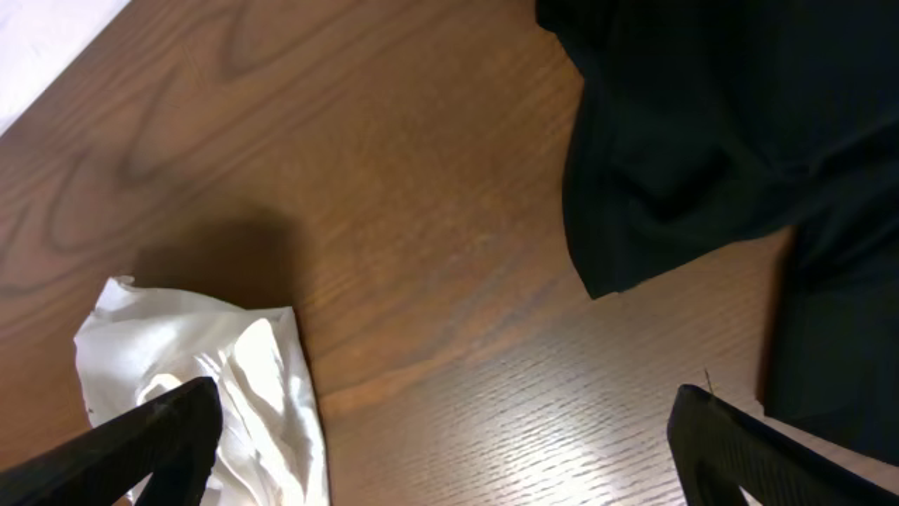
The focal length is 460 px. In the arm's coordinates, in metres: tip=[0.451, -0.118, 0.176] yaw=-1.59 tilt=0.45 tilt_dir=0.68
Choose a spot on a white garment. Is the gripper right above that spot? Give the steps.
White garment: at (160, 336)
Spot straight below the gripper: (539, 283)
Error right in the picture: about -0.231 m
Error up in the picture: about -0.038 m
Picture right, in the arm's axes = (cos(yaw), sin(yaw)) = (cos(-1.59), sin(-1.59)) = (-0.019, -1.000)
Picture up, in the arm's axes = (-sin(yaw), cos(yaw)) = (1.000, -0.019)
Move = error right * picture right + error up * picture up = -0.231 * (-0.019, -1.000) + (-0.038) * (1.000, -0.019) = (-0.034, 0.232) m
Target = tip + move = (0.451, -0.118) + (-0.034, 0.232) = (0.417, 0.114) m
Length of the move = sqrt((-0.034)^2 + 0.232^2) = 0.234 m
Lined up (within 0.02 m)? 0.234 >= 0.02, so no
